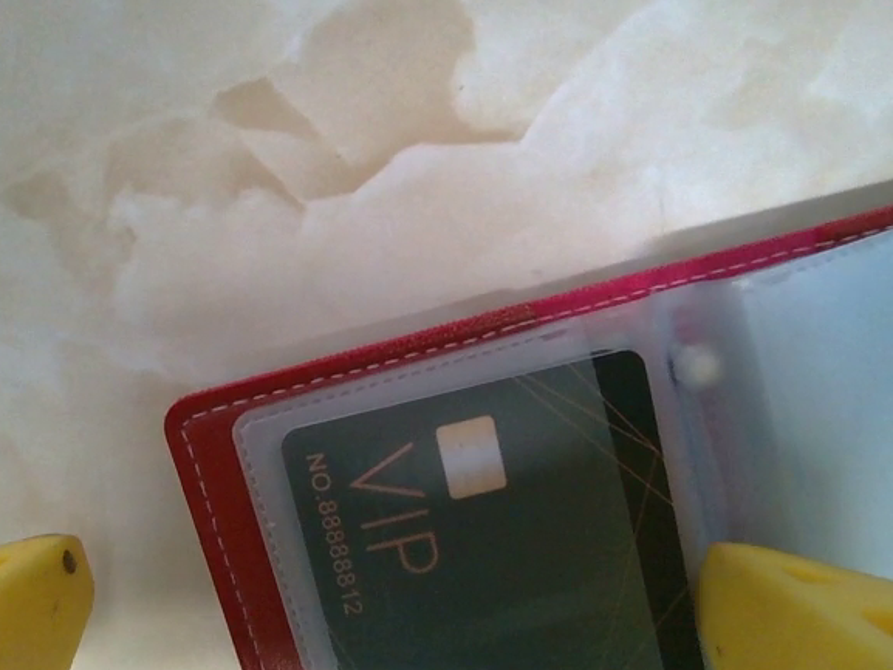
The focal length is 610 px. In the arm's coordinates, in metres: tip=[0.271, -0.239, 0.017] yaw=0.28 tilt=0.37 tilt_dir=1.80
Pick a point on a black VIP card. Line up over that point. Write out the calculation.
Black VIP card: at (522, 560)
Where the gripper would land: (392, 570)
Error right in the picture ≈ 0.019 m
Error up in the picture ≈ 0.003 m
Picture right, in the arm's axes = (cos(yaw), sin(yaw)) = (cos(0.28), sin(0.28)) = (0.961, 0.276)
Picture up, in the arm's axes = (-sin(yaw), cos(yaw)) = (-0.276, 0.961)
Move = error right · picture right + error up · picture up = 0.019 · (0.961, 0.276) + 0.003 · (-0.276, 0.961) = (0.017, 0.008) m
Goal = tip + move = (0.271, -0.239) + (0.017, 0.008) = (0.288, -0.231) m
Distance to move = √(0.017² + 0.008²) = 0.019 m
Lined up before moving (within 0.02 m)? 0.019 < 0.02, so yes
